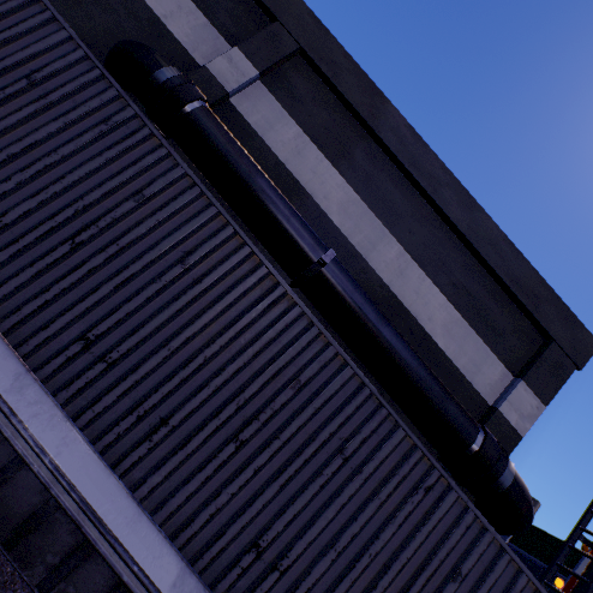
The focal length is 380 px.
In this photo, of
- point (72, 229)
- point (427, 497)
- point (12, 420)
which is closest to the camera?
point (12, 420)

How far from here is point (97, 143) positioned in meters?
3.79

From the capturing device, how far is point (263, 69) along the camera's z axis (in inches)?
369

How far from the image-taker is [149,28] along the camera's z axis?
8926 mm

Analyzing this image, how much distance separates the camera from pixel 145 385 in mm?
3658

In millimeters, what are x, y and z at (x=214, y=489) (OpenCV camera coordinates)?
(-791, 1805, 3720)

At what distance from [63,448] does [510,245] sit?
35.7 feet

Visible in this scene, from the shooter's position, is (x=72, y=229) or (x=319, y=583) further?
(x=319, y=583)

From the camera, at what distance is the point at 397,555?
13.4 feet

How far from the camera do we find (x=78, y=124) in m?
3.76

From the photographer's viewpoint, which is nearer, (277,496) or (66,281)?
(66,281)

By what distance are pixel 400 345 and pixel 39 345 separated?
6414 millimetres

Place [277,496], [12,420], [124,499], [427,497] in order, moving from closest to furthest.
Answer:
[12,420]
[124,499]
[277,496]
[427,497]

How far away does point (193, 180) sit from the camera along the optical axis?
3.97 metres

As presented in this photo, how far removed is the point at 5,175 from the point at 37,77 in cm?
112

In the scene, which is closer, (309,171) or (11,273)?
(11,273)

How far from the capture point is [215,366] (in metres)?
3.85

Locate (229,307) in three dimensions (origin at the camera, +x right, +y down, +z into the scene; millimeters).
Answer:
(-701, 105, 3952)

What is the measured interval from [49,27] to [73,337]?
338 cm

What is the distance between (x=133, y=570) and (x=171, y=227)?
3.05 m

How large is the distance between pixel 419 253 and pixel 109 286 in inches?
324

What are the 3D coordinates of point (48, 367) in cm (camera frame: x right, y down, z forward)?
(-228, 65, 342)

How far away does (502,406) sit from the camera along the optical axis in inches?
390
